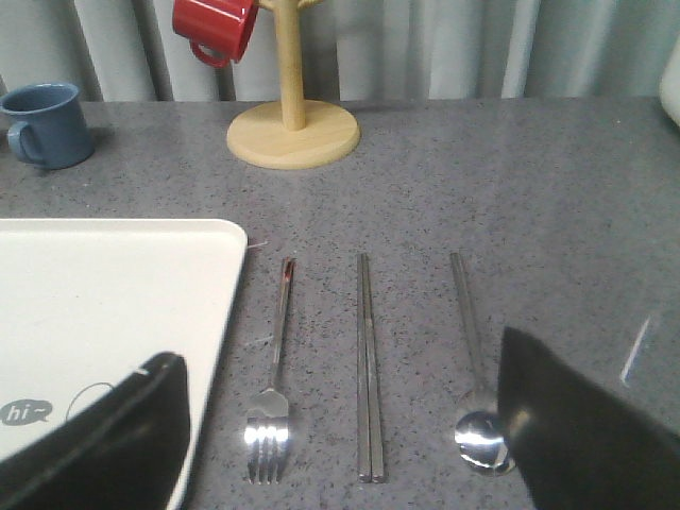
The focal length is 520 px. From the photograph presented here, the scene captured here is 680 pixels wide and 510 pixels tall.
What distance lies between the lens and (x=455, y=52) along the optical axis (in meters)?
0.64

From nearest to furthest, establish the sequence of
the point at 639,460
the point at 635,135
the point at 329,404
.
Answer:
1. the point at 639,460
2. the point at 329,404
3. the point at 635,135

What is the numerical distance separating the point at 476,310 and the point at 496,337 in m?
0.03

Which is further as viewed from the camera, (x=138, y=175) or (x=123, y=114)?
(x=123, y=114)

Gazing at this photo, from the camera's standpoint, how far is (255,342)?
0.36 meters

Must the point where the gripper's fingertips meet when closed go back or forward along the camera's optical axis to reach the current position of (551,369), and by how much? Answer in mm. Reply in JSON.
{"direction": "back", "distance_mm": 20}

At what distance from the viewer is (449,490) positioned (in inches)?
11.05

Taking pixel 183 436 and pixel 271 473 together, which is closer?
pixel 183 436

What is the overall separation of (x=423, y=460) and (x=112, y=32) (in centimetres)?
61.6

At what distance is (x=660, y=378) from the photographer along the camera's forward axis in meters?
0.33

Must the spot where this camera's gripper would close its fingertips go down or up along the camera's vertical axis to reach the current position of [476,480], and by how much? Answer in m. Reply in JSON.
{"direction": "down", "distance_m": 0.096}

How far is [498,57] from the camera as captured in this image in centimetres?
65.9

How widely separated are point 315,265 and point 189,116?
1.055ft

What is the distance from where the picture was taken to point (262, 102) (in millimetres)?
678

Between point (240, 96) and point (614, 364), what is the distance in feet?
1.80

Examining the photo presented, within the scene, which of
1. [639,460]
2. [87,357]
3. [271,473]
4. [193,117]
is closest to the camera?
[639,460]

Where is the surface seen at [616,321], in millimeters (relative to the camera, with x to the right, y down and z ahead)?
(196, 55, 370)

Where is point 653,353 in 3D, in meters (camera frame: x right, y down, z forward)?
(0.209, 0.073, 0.348)

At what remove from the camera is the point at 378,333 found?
366 mm

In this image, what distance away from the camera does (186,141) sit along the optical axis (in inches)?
23.26

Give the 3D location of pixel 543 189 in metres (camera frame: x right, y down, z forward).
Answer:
(0.197, -0.051, 0.501)

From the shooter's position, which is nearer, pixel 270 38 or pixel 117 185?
pixel 117 185

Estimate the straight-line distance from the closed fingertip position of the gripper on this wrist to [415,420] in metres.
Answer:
0.21

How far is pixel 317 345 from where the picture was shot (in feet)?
1.18

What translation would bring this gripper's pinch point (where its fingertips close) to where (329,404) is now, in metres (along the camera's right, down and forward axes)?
(-0.007, 0.068, 0.207)

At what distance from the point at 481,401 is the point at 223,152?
38.1 centimetres

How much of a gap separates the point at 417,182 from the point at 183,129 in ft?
0.94
